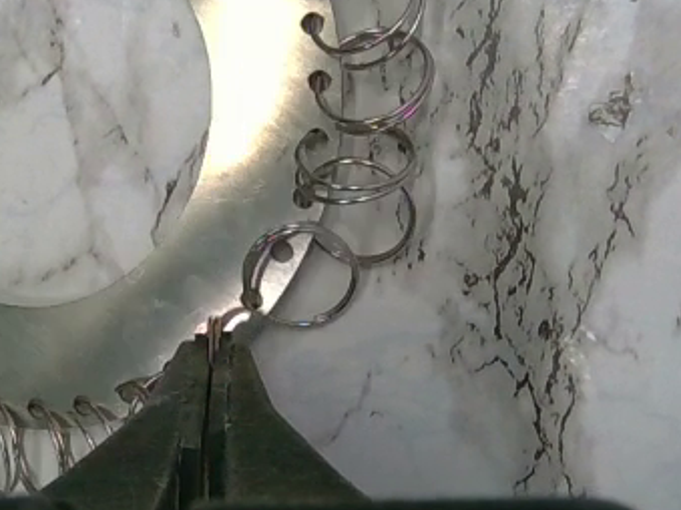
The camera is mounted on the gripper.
Prompt: Tell me the distance between the camera and pixel (461, 237).
Response: Approx. 156 millimeters.

Prompt: Find the depth of pixel (555, 282).
Response: Approx. 154 millimeters.

Prompt: Distance of pixel (541, 143) from the lens?
Response: Approx. 153 millimeters.

Prompt: Straight-line distance, pixel (555, 282) to pixel (350, 63)?
Response: Approx. 58 millimeters.

Prompt: Can you tell if pixel (567, 79) is more than 400 millimeters away from the camera?
Response: No.

Prompt: If I'm looking through this camera, how far away is pixel (587, 306)?
Response: Approx. 153 millimeters.

Prompt: Pixel (350, 63) — depth?
Response: Approx. 158 millimeters.

Prompt: Is pixel (77, 426) less than 300 millimeters from the camera?
Response: Yes.

